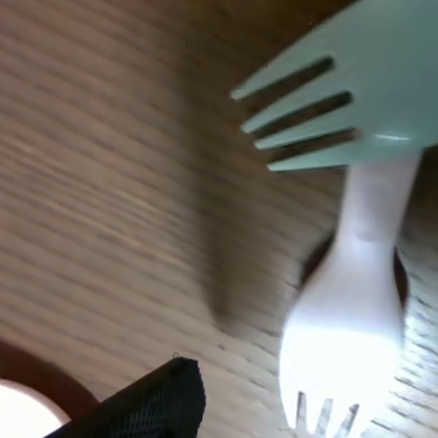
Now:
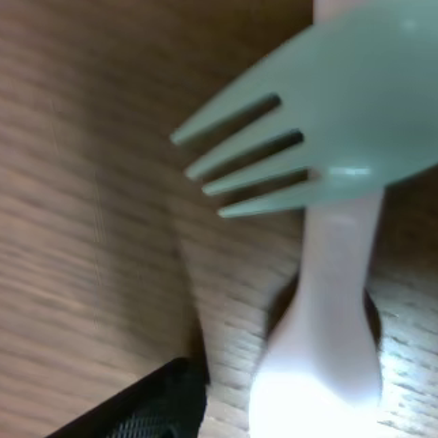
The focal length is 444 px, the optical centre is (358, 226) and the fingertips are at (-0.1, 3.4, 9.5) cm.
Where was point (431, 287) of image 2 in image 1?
out of view
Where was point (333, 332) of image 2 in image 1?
[363, 285]
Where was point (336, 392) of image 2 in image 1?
[360, 340]
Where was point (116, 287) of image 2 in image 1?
[168, 228]
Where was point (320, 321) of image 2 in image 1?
[351, 273]
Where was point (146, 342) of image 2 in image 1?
[189, 281]
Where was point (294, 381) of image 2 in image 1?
[323, 328]
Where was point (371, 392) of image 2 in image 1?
[393, 346]
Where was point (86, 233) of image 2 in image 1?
[147, 176]
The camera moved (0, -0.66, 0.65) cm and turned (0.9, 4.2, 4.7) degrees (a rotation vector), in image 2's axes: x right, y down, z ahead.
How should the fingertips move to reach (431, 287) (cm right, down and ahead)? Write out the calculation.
Same point in image 1: out of view, so can't triangulate
Estimated depth ≈ 8.9 cm
Right of the camera = (x − centre x) × depth ÷ focal length = (431 − 358) × 8.9 ÷ 444 = 1.5 cm
Down from the camera = (y − centre y) × depth ÷ focal length = (287 − 226) × 8.9 ÷ 444 = 1.2 cm
From the fingertips = (right, down, depth) − fingertips = (1.5, 1.2, 8.9) − (-0.1, 3.4, 9.5) = (1.6, -2.2, -0.6) cm
Between the fingers? no
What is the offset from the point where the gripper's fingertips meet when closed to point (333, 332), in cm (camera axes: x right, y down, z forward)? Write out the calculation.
Same point in image 1: (363, 285)
Lens distortion: small
Corrected for the turn = (363, 285) rotated by (-0.9, -4.2, -4.7) degrees = (336, 293)
Parallax in y = 293 − 332 = -39 px
Pixels from centre = 293 − 226 = 67 px
Depth = (focal length × move down − pixels from centre × move ahead) ÷ parallax = (444 × (-0.66) − 67 × 0.65) ÷ (-39) = (-293.04 − 43.55) ÷ (-39) = -336.59 ÷ (-39) = 8.6 cm
Right of the camera = (x − centre x) × depth ÷ focal length = (333 − 358) × 8.6 ÷ 444 = -0.5 cm
Down from the camera = (y − centre y) × depth ÷ focal length = (332 − 226) × 8.6 ÷ 444 = 2.1 cm
From the fingertips = (right, down, depth) − fingertips = (-0.5, 2.1, 8.6) − (-0.1, 3.4, 9.5) = (-0.4, -1.3, -0.9) cm
Between the fingers? maybe
